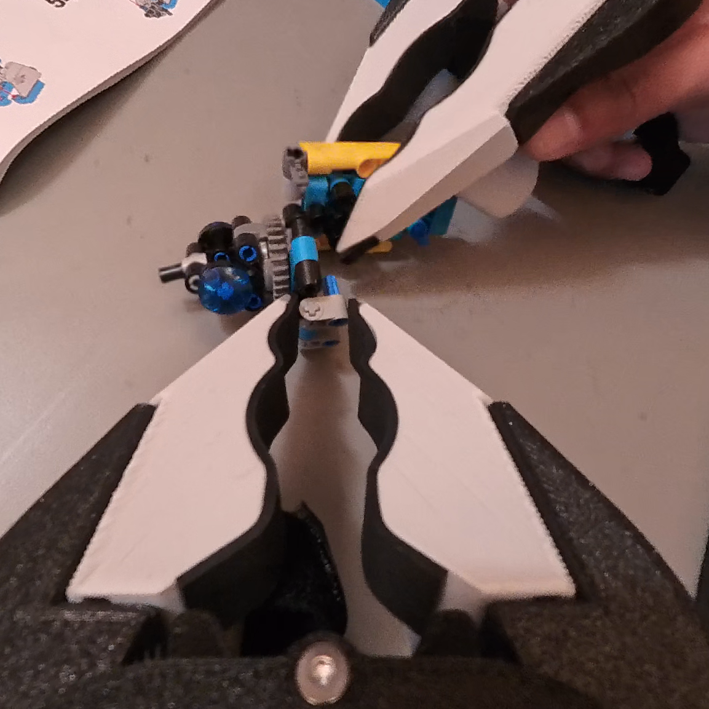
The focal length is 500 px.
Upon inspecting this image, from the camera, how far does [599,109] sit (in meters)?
0.163

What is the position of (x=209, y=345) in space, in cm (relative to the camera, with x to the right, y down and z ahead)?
(-5.1, -0.3, 16.6)

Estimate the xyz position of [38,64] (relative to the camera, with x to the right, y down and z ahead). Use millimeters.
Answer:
(-118, -108, 177)

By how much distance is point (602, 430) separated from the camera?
194 millimetres

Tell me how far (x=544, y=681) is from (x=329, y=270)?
0.154 m

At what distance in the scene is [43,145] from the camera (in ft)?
0.581

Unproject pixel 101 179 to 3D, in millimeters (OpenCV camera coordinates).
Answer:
(-95, -65, 178)

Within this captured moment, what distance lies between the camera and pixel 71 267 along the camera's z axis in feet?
0.536

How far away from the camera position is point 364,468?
16.5 cm

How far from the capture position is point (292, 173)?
15.9 cm

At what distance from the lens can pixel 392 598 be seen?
0.076 m

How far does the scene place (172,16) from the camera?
213 millimetres

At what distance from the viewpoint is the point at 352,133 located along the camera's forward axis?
0.173 meters
